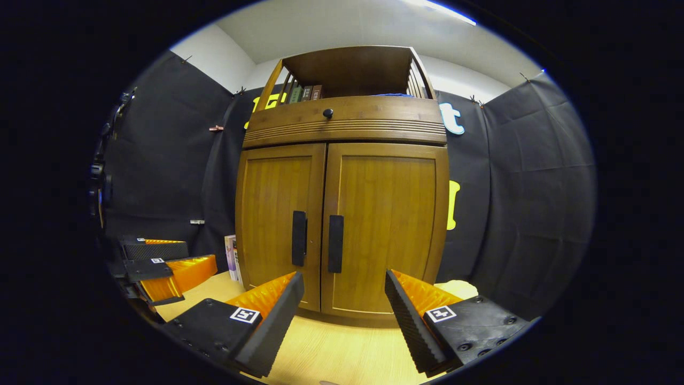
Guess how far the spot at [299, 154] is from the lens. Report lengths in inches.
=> approximately 17.4 in
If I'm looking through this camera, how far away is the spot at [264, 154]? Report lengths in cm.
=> approximately 47.0 cm
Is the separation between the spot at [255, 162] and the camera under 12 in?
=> no
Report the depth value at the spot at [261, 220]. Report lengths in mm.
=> approximately 469 mm
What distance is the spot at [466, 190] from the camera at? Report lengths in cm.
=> approximately 82.8 cm
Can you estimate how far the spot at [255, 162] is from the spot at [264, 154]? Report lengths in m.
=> approximately 0.044 m
